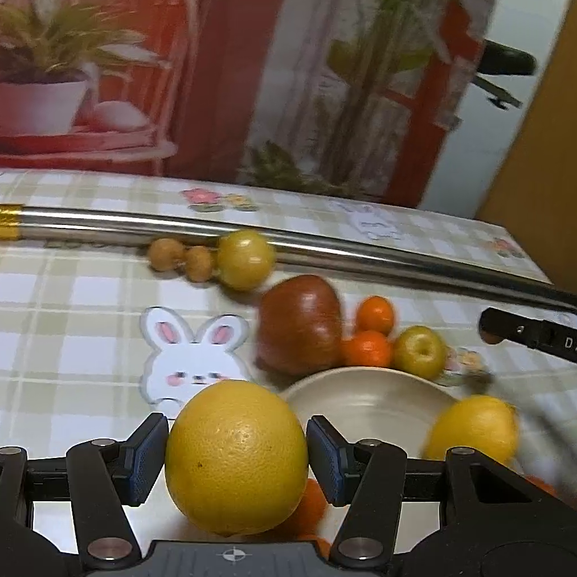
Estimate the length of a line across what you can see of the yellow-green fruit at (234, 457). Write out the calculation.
Real size ≈ 4.5 cm
Endpoints: (165, 457), (307, 457)
Size in pixels = 307 - 165 = 142 px
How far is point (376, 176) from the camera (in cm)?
73.4
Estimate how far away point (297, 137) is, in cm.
66.1
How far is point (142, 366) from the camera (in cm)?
26.8
